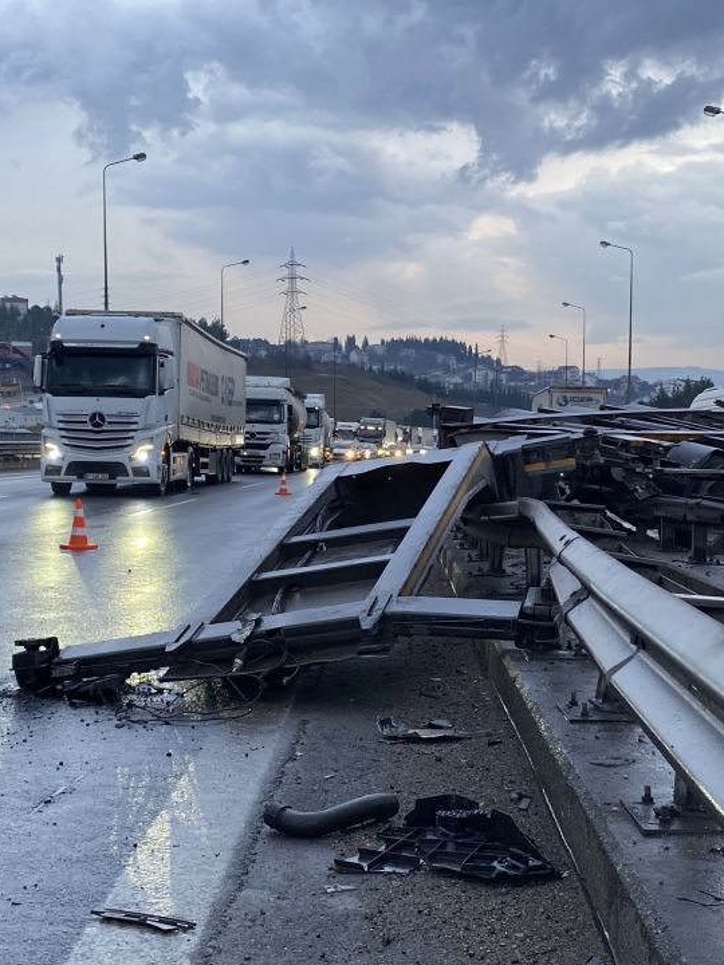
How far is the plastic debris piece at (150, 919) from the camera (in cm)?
380.7
